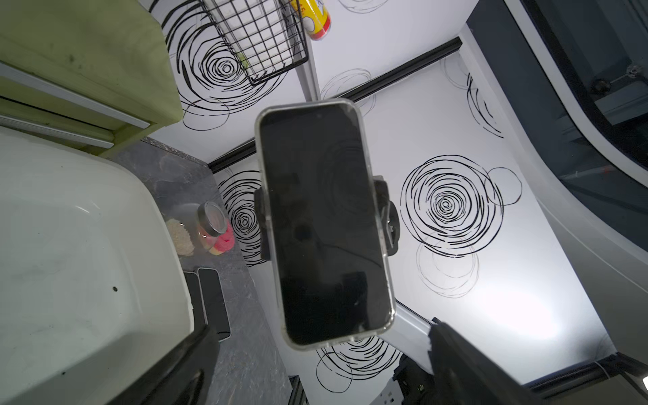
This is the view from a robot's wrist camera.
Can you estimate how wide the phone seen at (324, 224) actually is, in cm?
7.7 cm
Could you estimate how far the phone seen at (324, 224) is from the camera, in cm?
15.4 cm
